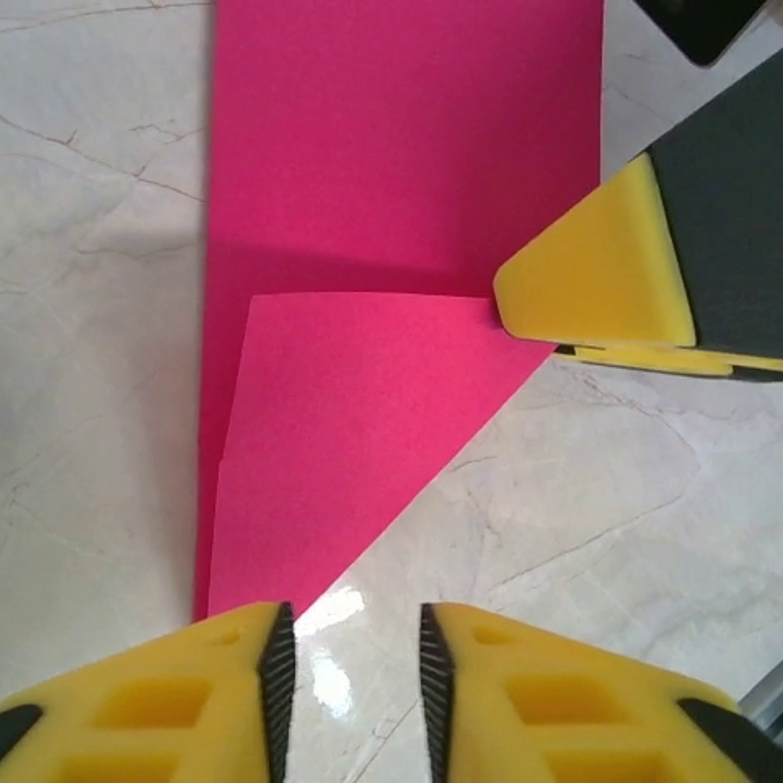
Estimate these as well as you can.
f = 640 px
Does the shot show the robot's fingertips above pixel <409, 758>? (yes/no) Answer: Yes.
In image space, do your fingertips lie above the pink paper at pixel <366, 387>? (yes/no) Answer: No.
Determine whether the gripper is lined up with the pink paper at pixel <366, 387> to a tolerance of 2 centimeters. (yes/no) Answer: Yes
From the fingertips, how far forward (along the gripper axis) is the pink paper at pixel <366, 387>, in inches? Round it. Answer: 3 inches along the approach axis.
